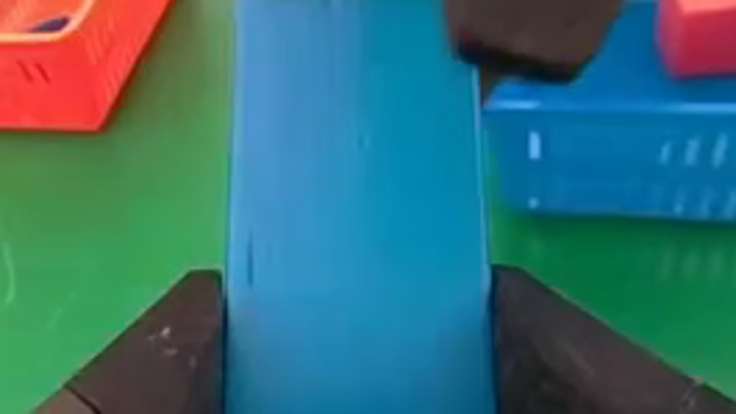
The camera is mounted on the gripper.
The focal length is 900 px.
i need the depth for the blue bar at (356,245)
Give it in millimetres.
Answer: 101 mm
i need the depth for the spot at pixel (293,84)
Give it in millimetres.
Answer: 107 mm
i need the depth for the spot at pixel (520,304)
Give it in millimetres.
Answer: 99 mm
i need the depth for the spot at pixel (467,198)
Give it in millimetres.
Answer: 104 mm
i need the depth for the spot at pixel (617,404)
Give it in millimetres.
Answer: 75 mm
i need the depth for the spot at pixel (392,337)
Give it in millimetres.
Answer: 98 mm
